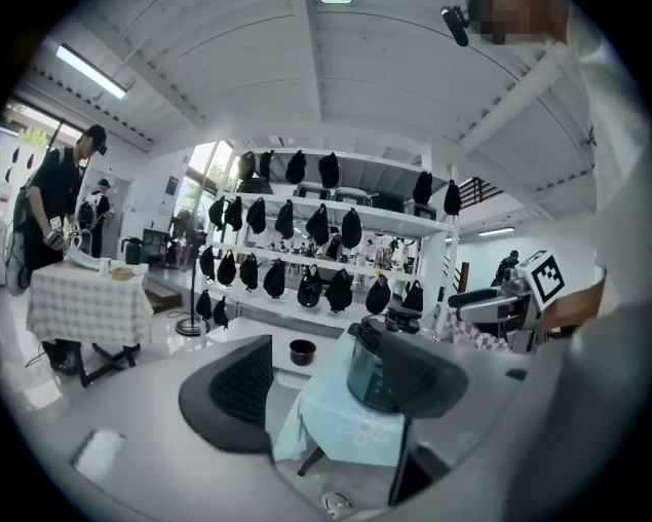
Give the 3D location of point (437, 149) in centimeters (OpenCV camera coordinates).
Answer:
(139.8, -139.7, 142.8)

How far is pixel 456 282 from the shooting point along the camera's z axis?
3823 millimetres

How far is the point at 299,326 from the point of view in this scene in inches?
67.29

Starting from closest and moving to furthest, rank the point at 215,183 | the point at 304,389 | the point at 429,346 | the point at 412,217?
the point at 429,346, the point at 304,389, the point at 412,217, the point at 215,183

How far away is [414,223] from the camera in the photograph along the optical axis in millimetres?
1040

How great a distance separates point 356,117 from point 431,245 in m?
1.812

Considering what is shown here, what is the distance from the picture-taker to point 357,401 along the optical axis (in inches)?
13.67

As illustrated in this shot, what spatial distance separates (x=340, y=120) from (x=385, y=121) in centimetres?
58.2

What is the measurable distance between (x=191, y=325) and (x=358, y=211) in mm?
2161

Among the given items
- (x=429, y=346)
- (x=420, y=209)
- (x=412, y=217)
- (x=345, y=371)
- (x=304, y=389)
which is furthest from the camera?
(x=420, y=209)

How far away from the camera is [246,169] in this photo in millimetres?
1087

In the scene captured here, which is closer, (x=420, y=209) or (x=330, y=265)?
(x=330, y=265)

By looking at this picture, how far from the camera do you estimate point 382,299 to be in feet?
3.170

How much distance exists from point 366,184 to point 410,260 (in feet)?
6.382

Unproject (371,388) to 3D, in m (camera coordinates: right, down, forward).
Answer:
(0.113, 0.324, 0.319)

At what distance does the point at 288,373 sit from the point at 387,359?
140.2cm

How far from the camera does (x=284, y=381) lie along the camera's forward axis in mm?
1055

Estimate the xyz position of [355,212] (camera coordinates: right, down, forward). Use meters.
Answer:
(0.203, -0.334, 1.019)

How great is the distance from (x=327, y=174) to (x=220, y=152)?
4.898 metres

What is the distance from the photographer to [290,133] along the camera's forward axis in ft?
5.517

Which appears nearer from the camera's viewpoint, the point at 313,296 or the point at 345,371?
the point at 345,371

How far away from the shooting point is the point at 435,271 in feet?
4.708

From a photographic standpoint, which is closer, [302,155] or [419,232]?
[302,155]
